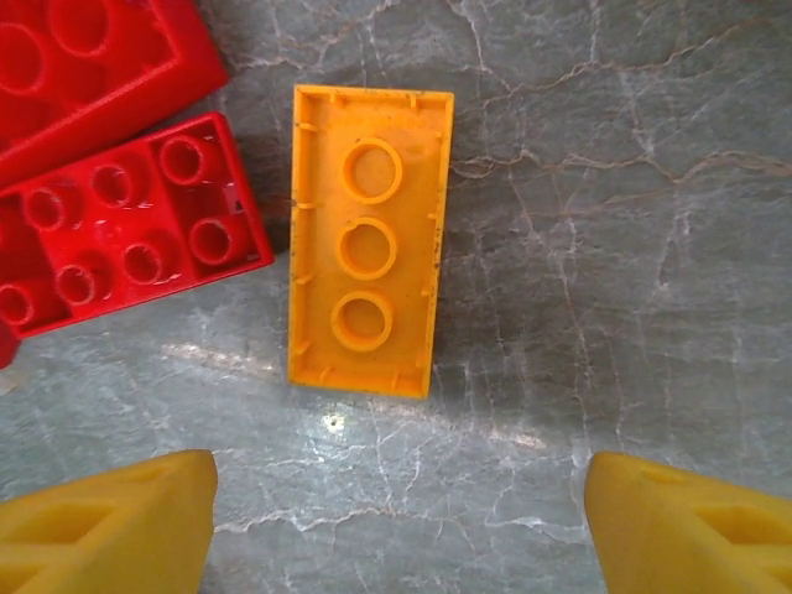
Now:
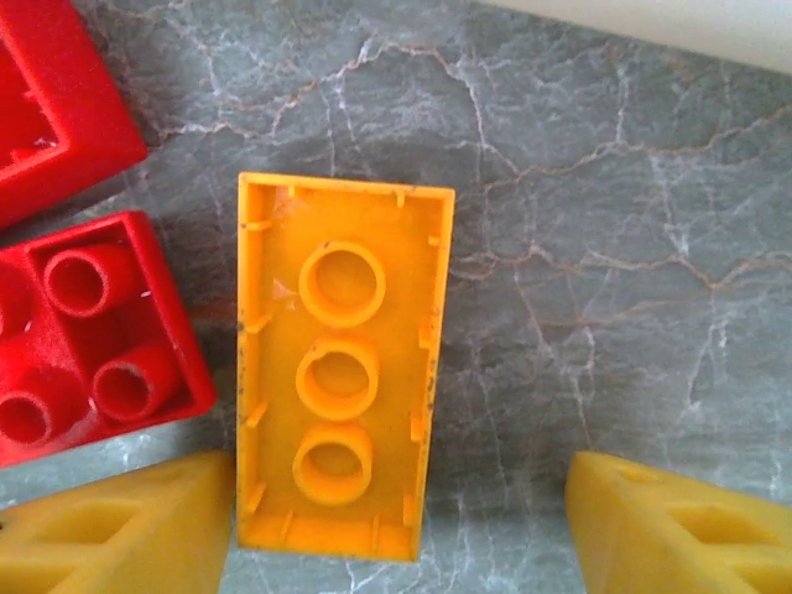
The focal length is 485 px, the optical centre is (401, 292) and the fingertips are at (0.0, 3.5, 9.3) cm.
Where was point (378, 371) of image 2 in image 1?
[396, 241]
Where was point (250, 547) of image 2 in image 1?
[298, 384]
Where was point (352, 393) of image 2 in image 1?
[378, 262]
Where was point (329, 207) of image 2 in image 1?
[360, 111]
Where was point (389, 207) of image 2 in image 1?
[405, 109]
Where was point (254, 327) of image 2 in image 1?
[304, 204]
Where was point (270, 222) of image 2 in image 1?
[316, 125]
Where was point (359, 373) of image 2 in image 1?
[383, 243]
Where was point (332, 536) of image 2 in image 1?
[361, 380]
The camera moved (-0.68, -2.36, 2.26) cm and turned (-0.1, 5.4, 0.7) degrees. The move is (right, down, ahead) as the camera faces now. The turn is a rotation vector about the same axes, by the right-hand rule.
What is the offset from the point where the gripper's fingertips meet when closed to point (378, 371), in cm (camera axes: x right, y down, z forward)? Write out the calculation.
In image 1: (396, 241)
Lens distortion: small
With the camera's turn undone = (396, 241) rotated by (0.1, -5.4, -0.7) degrees = (349, 240)
Parallax in y = 240 − 371 = -131 px
Pixels from centre = 240 − 292 = -52 px
Depth = (focal length × move down − pixels from centre × move ahead) ÷ parallax = (485 × (-2.36) − (-52) × 2.26) ÷ (-131) = (-1144.6 − (-117.52)) ÷ (-131) = -1027.08 ÷ (-131) = 7.8 cm
Right of the camera = (x − centre x) × depth ÷ focal length = (378 − 401) × 7.8 ÷ 485 = -0.4 cm
Down from the camera = (y − centre y) × depth ÷ focal length = (371 − 292) × 7.8 ÷ 485 = 1.3 cm
Offset = (right, down, depth) − fingertips = (-0.4, 1.3, 7.8) − (0.0, 3.5, 9.3) = (-0.4, -2.2, -1.5) cm
Between the fingers? no
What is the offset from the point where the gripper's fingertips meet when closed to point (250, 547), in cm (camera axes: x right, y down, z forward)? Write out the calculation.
In image 1: (298, 384)
Lens distortion: small
With the camera's turn undone = (298, 384) rotated by (0.1, -5.4, -0.7) degrees = (250, 387)
Parallax in y = 387 − 547 = -160 px
Pixels from centre = 387 − 292 = 95 px
Depth = (focal length × move down − pixels from centre × move ahead) ÷ parallax = (485 × (-2.36) − 95 × 2.26) ÷ (-160) = (-1144.6 − 214.7) ÷ (-160) = -1359.3 ÷ (-160) = 8.5 cm
Right of the camera = (x − centre x) × depth ÷ focal length = (250 − 401) × 8.5 ÷ 485 = -2.6 cm
Down from the camera = (y − centre y) × depth ÷ focal length = (547 − 292) × 8.5 ÷ 485 = 4.5 cm
Offset = (right, down, depth) − fingertips = (-2.6, 4.5, 8.5) − (0.0, 3.5, 9.3) = (-2.6, 1.0, -0.8) cm
Between the fingers? maybe
